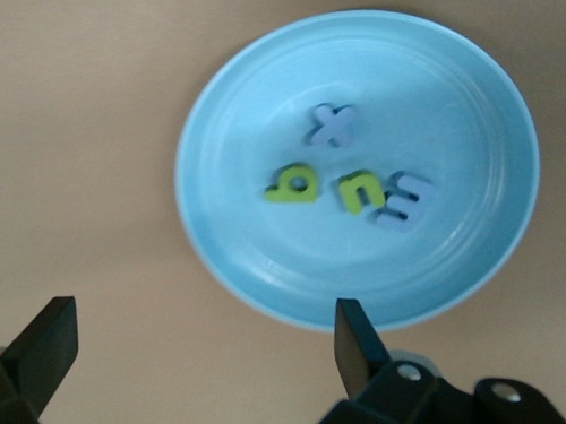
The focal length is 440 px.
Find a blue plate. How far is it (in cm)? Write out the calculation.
Position in the image: (359, 153)
Opposite edges: (175, 173), (537, 166)
Apparent size = √((537 − 175)² + (173 − 166)²) = 362 px
Real size ≈ 19.7 cm
Depth = focal length × real size / apparent size = 440 × 19.7 / 362 = 23.9 cm
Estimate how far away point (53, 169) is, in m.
0.30
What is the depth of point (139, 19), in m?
0.26
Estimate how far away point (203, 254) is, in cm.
27.7
